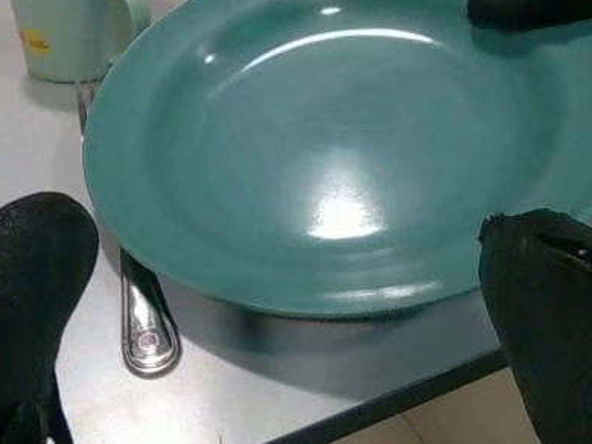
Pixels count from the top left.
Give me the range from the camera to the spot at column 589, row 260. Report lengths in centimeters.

approx. 8.0 cm

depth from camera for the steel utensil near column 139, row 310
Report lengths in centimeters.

approx. 23.9 cm

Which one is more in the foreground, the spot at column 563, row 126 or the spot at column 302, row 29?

the spot at column 563, row 126

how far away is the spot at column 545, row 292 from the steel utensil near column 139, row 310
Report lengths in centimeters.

approx. 18.1 cm

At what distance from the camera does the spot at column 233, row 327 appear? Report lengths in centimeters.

approx. 23.7 cm

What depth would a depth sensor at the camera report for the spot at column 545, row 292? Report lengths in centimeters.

approx. 8.6 cm

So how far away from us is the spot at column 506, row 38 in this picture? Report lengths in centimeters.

approx. 28.9 cm

